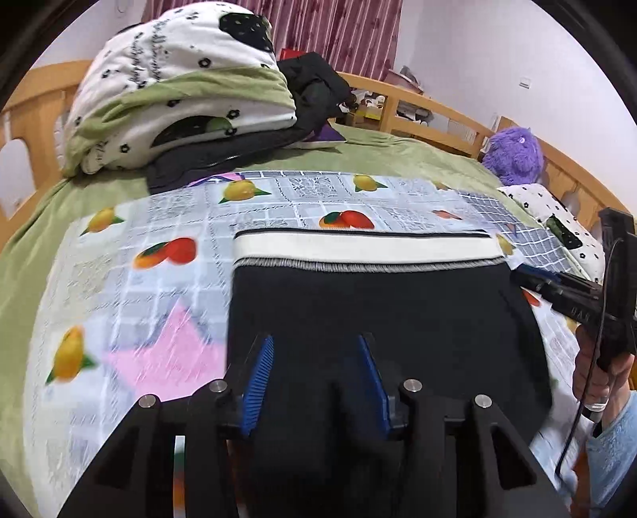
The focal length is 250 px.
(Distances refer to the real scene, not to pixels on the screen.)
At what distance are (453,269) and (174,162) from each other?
1.637 ft

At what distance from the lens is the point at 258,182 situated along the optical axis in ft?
1.307

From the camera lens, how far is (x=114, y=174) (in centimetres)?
40.4

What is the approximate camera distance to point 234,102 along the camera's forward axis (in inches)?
15.05

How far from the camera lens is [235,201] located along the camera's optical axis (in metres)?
0.352

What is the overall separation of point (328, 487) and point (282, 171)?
1.634 feet

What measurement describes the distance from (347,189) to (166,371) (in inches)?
16.04

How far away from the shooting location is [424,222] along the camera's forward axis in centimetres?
39.2

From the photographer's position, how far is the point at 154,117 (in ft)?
1.082

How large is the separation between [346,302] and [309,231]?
0.246 feet

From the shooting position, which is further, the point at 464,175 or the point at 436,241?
the point at 464,175

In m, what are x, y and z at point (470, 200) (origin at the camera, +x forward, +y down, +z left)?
(0.567, -0.215, -0.440)

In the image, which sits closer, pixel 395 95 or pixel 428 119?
pixel 395 95

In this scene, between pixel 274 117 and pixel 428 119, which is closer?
pixel 274 117

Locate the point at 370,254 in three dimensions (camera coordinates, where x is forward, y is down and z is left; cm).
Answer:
(21.7, -2.0, -5.0)

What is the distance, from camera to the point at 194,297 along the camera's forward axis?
0.729 feet

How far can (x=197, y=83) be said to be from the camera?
12.68 inches

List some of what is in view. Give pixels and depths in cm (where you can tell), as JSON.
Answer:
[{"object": "white waistband", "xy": [358, 249], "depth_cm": 21.7}, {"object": "fruit-print sheet", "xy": [131, 287], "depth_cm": 21.3}, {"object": "purple plush toy", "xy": [514, 152]}]
